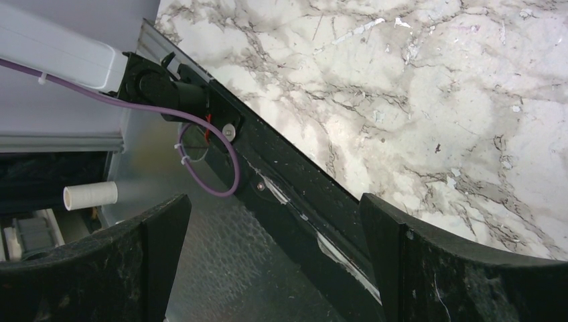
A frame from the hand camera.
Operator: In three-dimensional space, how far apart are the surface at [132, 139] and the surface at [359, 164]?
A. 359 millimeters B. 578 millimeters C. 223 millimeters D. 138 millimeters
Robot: B.
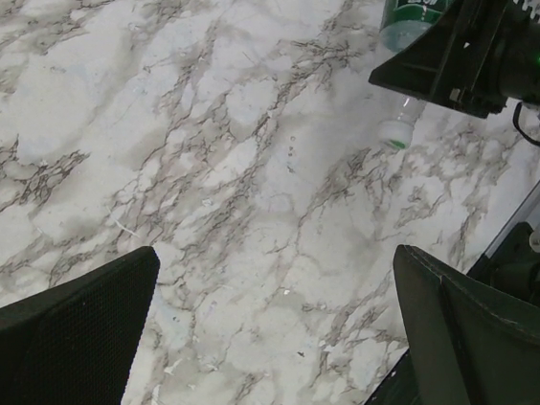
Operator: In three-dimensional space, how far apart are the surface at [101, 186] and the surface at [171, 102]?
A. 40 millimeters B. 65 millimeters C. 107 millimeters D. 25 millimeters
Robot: C.
